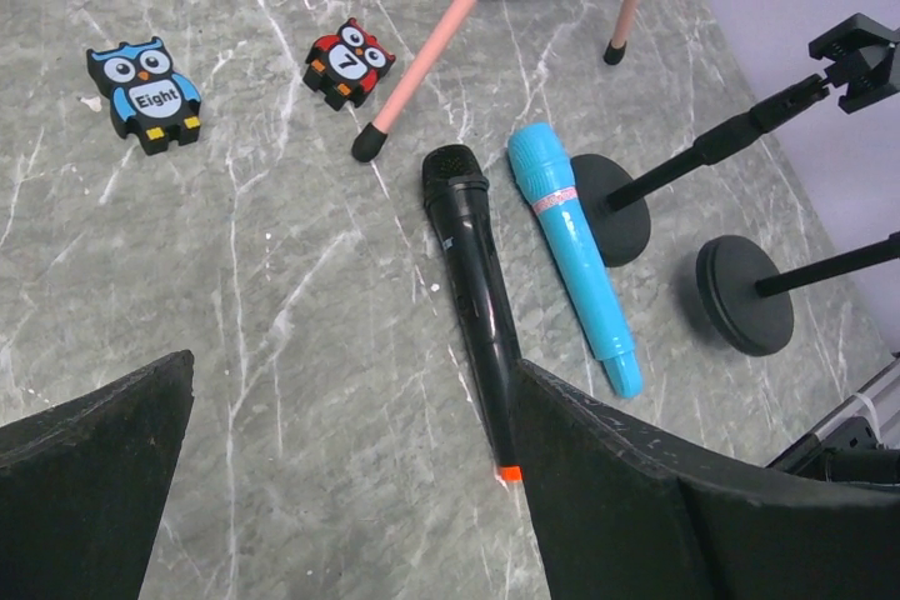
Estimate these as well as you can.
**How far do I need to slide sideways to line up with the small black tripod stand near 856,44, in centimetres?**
It comes to 29cm right.

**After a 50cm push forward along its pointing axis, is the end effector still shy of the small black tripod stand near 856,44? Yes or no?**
No.

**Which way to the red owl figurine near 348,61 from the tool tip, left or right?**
It's left for the red owl figurine near 348,61.

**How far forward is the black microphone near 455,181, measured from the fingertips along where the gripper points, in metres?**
That'd be 0.23m.

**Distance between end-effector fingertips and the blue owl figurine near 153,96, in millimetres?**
My estimate: 271mm.

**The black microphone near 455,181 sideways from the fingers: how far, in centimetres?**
6cm right, roughly.

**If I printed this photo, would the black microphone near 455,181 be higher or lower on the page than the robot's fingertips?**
In the photo, the black microphone near 455,181 appears higher than the robot's fingertips.

